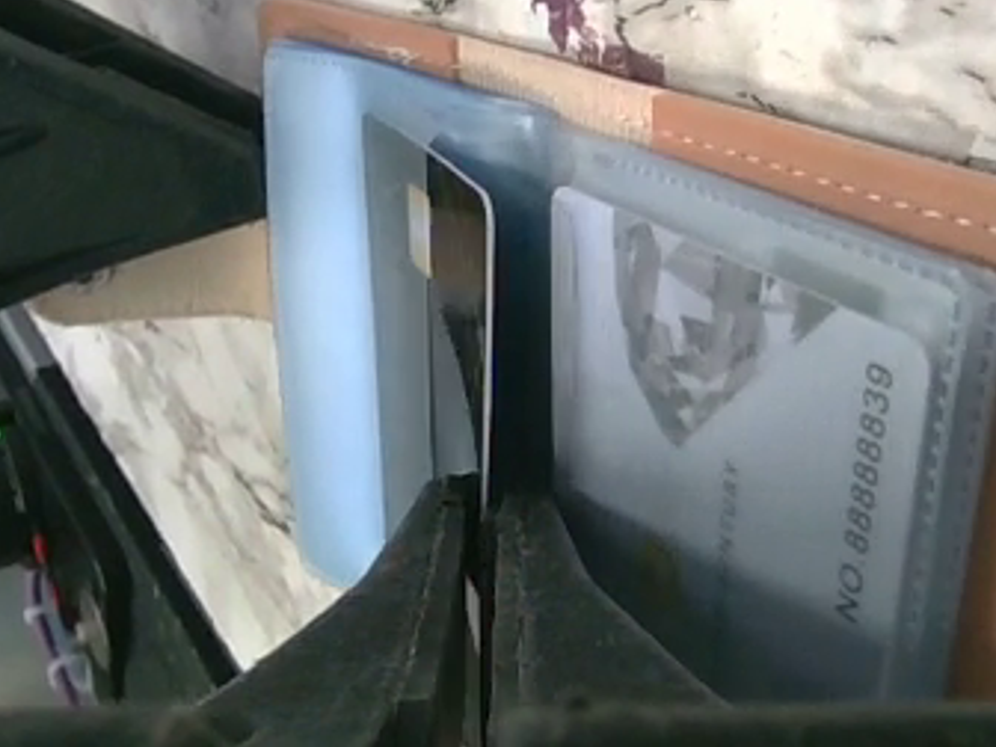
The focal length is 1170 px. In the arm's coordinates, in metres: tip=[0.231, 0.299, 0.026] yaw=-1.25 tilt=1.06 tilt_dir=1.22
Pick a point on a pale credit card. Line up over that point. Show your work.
Pale credit card: pixel (742, 422)
Where the gripper would land: (582, 484)
Offset right in the picture ~ 0.042 m
Offset up in the picture ~ 0.024 m
Picture right, in the arm's axes = (cos(yaw), sin(yaw)) = (cos(-1.25), sin(-1.25)) = (0.315, -0.949)
Picture up, in the arm's axes = (-sin(yaw), cos(yaw)) = (0.949, 0.315)
Move = offset right * picture right + offset up * picture up = 0.042 * (0.315, -0.949) + 0.024 * (0.949, 0.315) = (0.036, -0.032) m
New position = tip + move = (0.231, 0.299) + (0.036, -0.032) = (0.267, 0.267) m
Distance to move = sqrt(0.036**2 + (-0.032)**2) = 0.048 m
Lined up before the move (within 0.02 m)? 0.048 >= 0.02, so no
